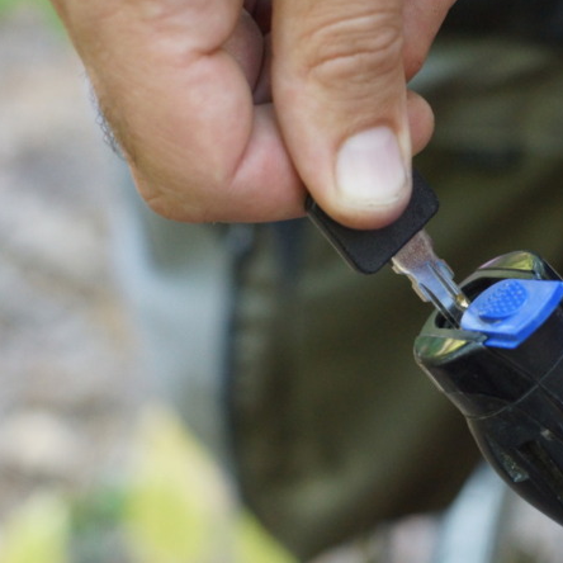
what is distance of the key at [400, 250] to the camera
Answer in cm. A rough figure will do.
From the lens, the key at [400, 250] is about 32 centimetres away.

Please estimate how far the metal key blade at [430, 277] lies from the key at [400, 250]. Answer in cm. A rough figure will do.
Straight-line distance, the metal key blade at [430, 277] to the key at [400, 250]: 1 centimetre.

